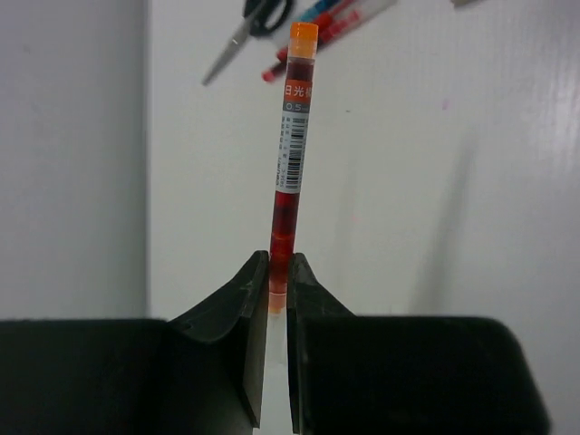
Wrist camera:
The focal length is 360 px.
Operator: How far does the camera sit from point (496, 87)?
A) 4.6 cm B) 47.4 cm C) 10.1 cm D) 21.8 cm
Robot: D) 21.8 cm
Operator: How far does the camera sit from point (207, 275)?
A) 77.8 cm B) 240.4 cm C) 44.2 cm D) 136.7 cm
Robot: C) 44.2 cm
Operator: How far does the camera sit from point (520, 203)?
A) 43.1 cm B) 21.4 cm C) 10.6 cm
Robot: B) 21.4 cm
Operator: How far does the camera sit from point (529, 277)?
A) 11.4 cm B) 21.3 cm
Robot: B) 21.3 cm
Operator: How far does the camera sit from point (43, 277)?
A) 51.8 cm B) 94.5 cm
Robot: A) 51.8 cm
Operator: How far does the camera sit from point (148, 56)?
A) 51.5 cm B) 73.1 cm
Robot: A) 51.5 cm
